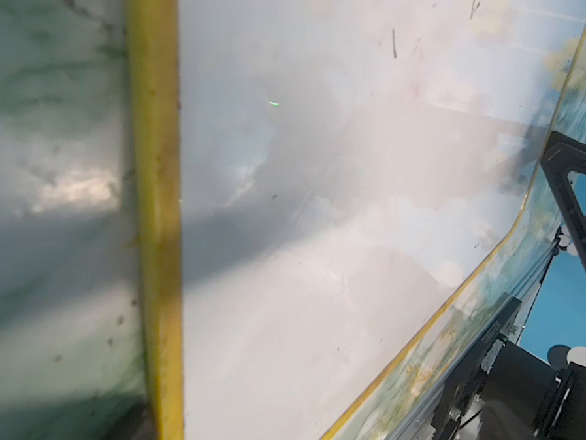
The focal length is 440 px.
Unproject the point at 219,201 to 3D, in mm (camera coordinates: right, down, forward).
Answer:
(-14, -4, 88)

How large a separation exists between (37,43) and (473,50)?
0.480ft

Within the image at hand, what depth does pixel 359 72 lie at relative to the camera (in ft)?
0.35

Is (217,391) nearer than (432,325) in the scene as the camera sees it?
Yes

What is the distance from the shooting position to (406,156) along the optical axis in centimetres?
14.8

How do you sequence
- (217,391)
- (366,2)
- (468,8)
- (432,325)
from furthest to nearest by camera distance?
(432,325), (468,8), (217,391), (366,2)

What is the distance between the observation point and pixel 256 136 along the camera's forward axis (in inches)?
3.50

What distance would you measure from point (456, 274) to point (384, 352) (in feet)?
0.28

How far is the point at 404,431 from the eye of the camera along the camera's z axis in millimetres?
337

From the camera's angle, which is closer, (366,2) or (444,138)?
(366,2)

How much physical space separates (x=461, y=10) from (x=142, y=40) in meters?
0.11

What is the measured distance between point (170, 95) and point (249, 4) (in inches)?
0.82

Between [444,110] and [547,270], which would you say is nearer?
[444,110]

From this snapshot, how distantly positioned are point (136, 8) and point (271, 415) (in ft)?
0.41

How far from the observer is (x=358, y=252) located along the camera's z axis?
151 millimetres

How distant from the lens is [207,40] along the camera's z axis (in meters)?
0.07

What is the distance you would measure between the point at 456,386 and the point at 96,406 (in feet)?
1.23

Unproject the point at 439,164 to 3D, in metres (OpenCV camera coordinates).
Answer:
(0.061, -0.022, 0.177)

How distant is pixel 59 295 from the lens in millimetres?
71

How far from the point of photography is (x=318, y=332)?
151 millimetres

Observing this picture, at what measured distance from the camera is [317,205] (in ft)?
0.38

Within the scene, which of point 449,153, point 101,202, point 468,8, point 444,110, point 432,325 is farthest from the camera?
point 432,325

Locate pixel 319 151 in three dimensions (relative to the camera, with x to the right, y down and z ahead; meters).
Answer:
(0.007, -0.016, 0.107)
